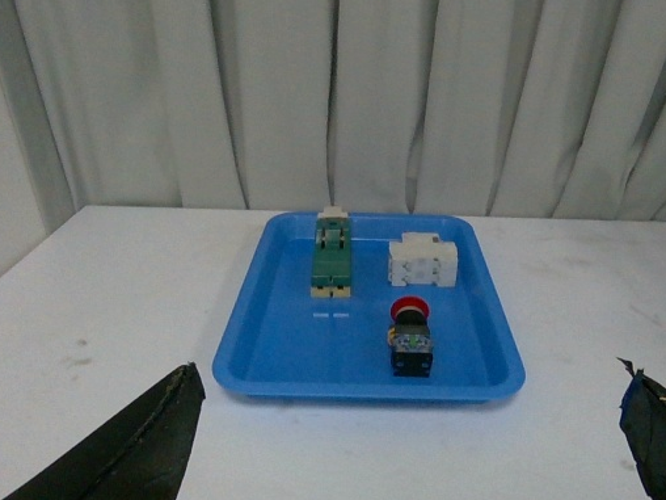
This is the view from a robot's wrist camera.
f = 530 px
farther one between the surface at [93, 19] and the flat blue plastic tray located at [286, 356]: surface at [93, 19]
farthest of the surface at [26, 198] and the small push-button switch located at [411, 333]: surface at [26, 198]
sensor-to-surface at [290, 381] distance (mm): 471
